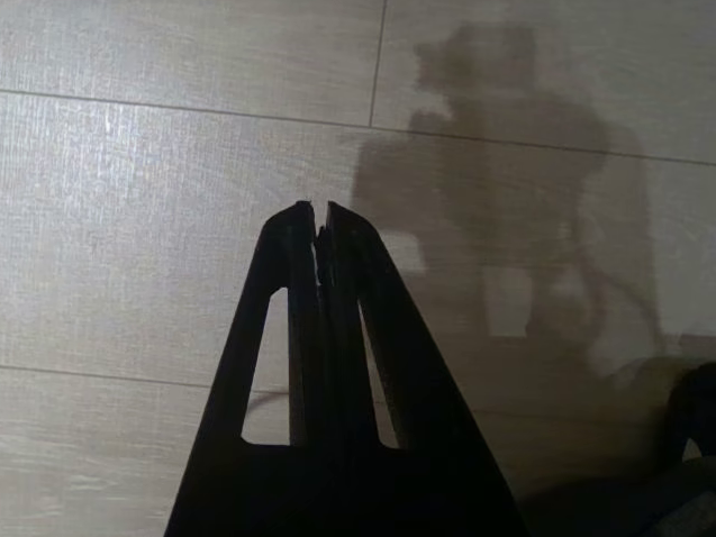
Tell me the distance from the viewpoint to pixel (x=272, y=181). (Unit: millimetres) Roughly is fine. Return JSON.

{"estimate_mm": 497}

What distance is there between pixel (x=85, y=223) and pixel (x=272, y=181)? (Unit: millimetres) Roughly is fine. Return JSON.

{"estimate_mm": 132}

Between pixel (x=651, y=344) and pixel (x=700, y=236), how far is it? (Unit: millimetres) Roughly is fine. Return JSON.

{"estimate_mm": 83}

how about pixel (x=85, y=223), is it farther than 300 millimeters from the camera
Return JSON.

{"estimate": true}

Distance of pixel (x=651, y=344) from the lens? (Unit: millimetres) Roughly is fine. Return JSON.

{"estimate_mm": 562}

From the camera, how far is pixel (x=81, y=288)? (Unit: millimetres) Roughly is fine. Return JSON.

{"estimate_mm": 493}

